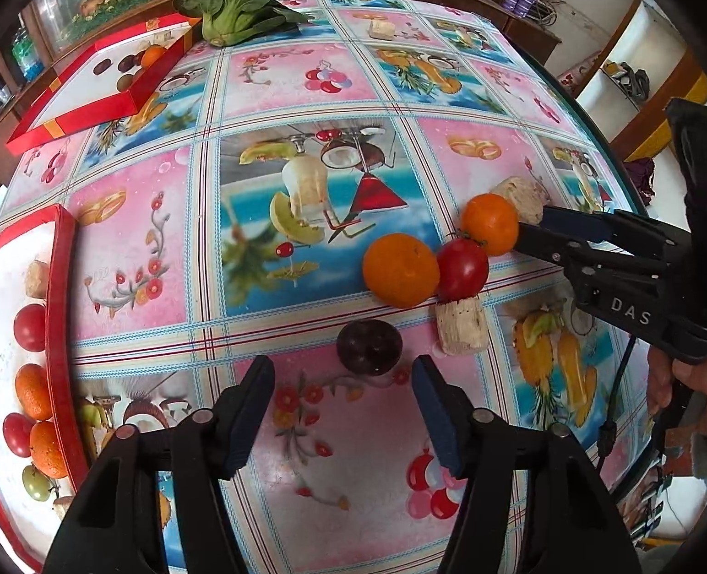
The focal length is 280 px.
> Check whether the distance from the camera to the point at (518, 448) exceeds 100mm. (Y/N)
N.
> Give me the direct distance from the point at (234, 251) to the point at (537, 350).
Approximately 187mm.
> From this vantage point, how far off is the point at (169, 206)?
Approximately 142mm.
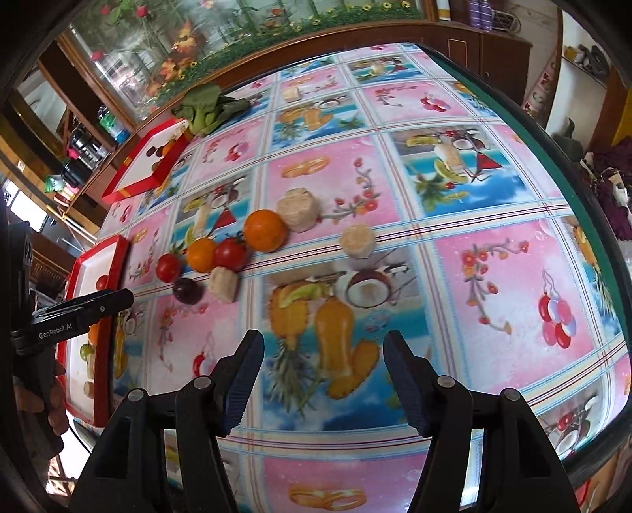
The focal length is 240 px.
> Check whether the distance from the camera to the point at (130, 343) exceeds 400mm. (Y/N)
N.
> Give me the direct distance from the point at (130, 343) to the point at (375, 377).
Approximately 282mm.
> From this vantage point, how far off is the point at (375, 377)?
Approximately 145mm.
